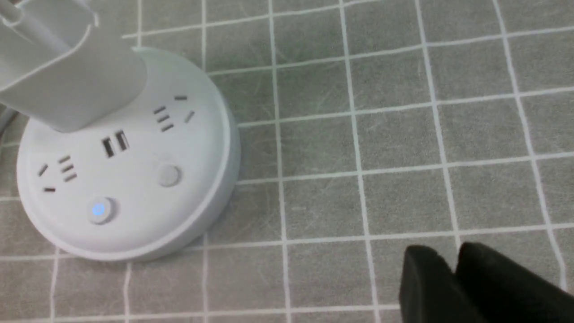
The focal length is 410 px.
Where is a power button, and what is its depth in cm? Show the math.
Pixel: (100, 207)
Opposite edges: (100, 197), (100, 224)
Apparent span = 224 − 197 = 27 px
Actual span ≈ 1.5 cm
Distance = focal length × actual span / apparent span = 410 × 1.5 / 27 = 22.8 cm
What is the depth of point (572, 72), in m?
0.244
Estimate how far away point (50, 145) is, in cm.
24.4
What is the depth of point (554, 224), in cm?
22.2
